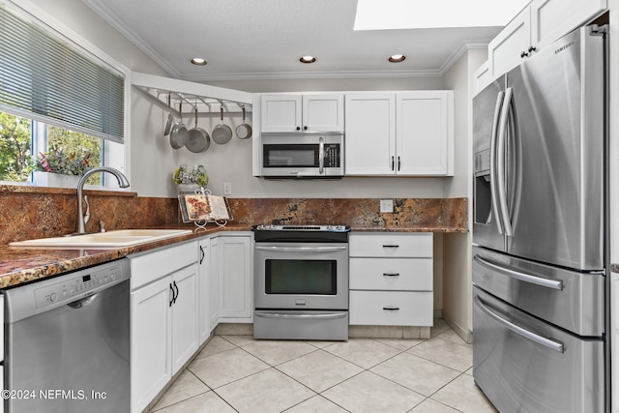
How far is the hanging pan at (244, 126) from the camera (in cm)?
332.0
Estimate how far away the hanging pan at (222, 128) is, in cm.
328.5
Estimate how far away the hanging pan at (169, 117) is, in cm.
306.1
